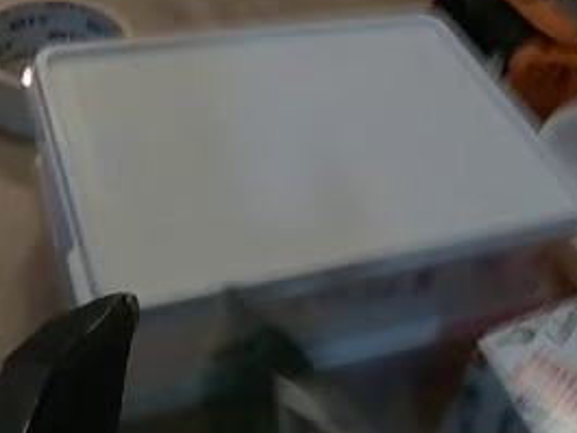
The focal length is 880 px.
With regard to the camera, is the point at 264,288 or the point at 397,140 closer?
the point at 264,288

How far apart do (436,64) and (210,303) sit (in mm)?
174

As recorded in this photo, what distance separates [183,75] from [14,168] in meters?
0.14

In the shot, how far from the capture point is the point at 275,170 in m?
0.34

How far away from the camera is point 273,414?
0.34 m

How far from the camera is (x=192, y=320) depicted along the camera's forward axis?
307 millimetres

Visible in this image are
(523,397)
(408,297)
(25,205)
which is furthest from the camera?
(25,205)

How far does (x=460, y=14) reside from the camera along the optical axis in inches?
20.22

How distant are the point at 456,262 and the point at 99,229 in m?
0.14

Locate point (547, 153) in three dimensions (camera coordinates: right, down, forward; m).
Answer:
(0.111, -0.027, 0.372)

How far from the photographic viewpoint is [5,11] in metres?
0.50

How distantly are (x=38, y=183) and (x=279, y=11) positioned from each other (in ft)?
0.73

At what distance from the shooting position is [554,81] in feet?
1.64

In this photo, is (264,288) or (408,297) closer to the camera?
(264,288)

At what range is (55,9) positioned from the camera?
0.52 m

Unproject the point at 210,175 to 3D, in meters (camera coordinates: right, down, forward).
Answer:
(-0.030, -0.016, 0.338)

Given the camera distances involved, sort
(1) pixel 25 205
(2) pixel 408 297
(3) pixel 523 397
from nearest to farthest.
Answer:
(3) pixel 523 397 → (2) pixel 408 297 → (1) pixel 25 205

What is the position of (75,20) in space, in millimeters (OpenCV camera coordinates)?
(-127, -117, 518)

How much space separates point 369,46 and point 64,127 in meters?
0.15

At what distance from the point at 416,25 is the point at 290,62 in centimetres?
7.4

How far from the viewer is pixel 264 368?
342 millimetres

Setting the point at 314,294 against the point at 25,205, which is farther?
the point at 25,205

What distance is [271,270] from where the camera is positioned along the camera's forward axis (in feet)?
1.01
